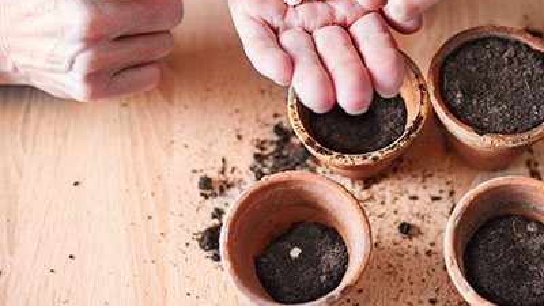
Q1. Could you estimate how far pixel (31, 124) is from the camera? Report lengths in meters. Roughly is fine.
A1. I'd say 0.62 meters.

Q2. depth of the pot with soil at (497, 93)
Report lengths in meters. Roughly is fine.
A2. It's 0.58 meters away.

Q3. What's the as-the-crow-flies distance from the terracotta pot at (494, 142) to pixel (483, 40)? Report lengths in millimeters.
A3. ~74 millimeters

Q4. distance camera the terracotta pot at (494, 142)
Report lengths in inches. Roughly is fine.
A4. Roughly 22 inches from the viewpoint.

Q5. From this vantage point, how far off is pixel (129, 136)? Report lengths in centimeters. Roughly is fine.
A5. Pixel (129, 136) sits about 61 centimeters away.

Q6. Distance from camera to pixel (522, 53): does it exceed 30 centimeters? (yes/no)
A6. Yes.

